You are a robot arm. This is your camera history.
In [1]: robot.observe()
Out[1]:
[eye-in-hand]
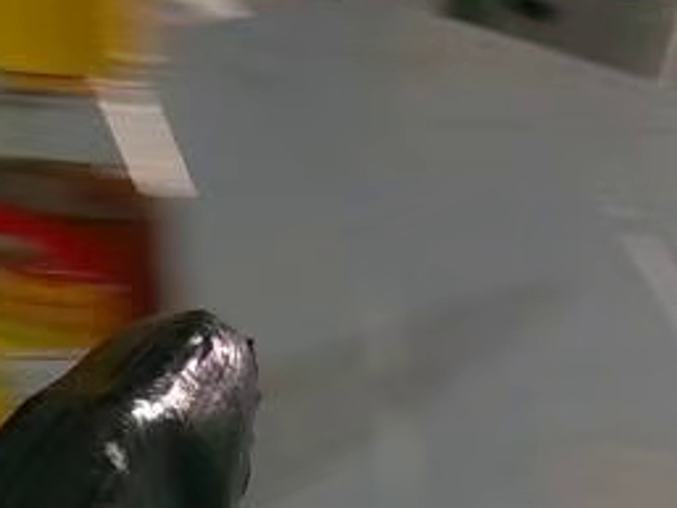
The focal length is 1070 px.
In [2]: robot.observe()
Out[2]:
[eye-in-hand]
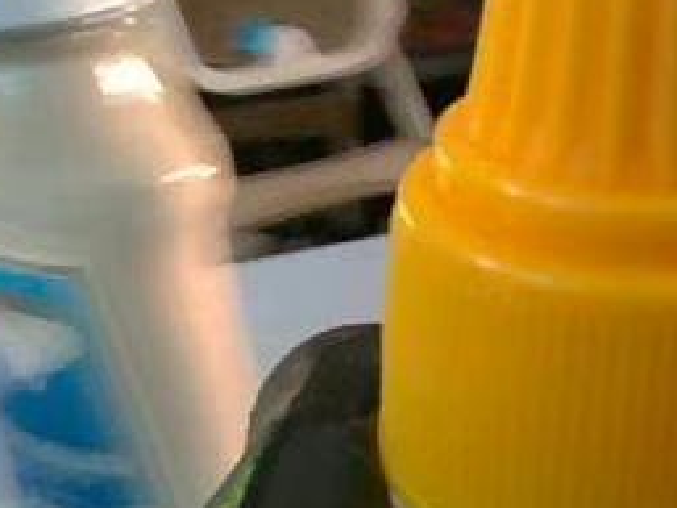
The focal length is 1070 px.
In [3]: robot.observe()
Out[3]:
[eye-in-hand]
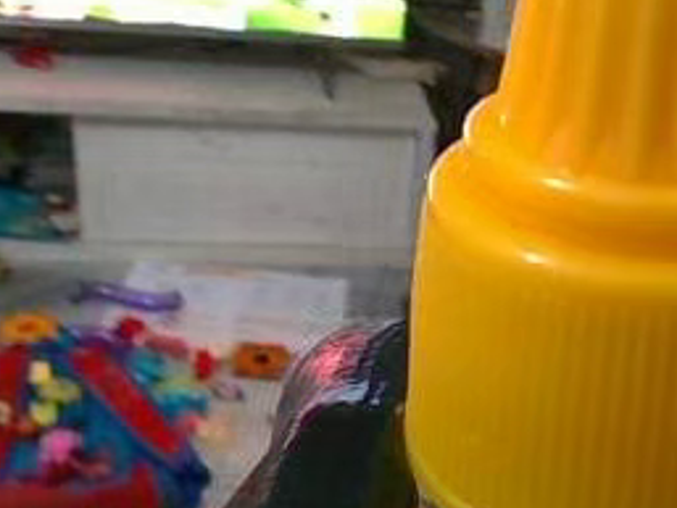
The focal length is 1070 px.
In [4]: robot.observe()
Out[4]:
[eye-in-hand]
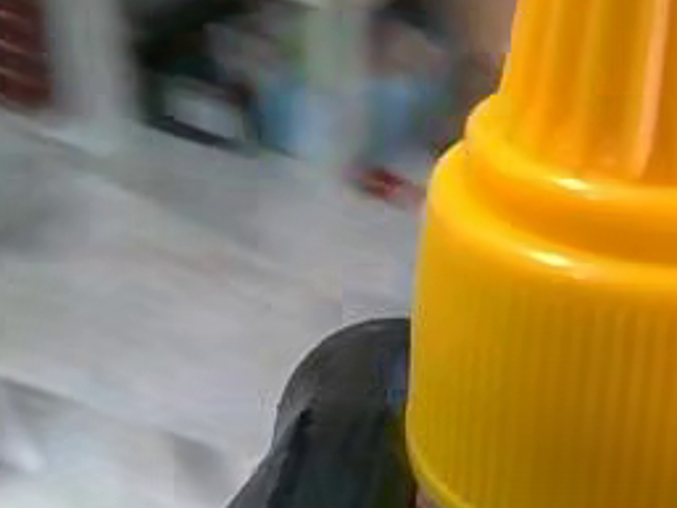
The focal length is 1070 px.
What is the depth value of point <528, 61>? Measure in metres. 0.061 m
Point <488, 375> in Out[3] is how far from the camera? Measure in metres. 0.061 m
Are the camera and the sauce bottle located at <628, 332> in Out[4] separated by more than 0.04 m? Yes
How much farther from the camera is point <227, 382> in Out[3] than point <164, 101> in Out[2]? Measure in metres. 1.309 m
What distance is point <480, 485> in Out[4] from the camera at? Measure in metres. 0.062 m
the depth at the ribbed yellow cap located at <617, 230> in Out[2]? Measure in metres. 0.056 m
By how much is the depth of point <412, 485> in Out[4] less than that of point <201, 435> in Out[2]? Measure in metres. 0.147 m
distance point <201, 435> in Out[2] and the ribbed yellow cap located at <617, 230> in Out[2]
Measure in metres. 0.167 m
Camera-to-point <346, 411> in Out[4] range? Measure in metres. 0.071 m
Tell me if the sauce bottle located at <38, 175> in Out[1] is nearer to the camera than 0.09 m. No
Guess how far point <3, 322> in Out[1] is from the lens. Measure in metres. 0.203 m
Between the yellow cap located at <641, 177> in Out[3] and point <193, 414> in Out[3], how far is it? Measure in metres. 1.421 m
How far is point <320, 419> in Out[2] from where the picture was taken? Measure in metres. 0.072 m
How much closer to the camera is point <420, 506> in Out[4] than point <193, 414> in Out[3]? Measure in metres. 1.381 m
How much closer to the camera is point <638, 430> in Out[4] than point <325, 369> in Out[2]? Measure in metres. 0.022 m
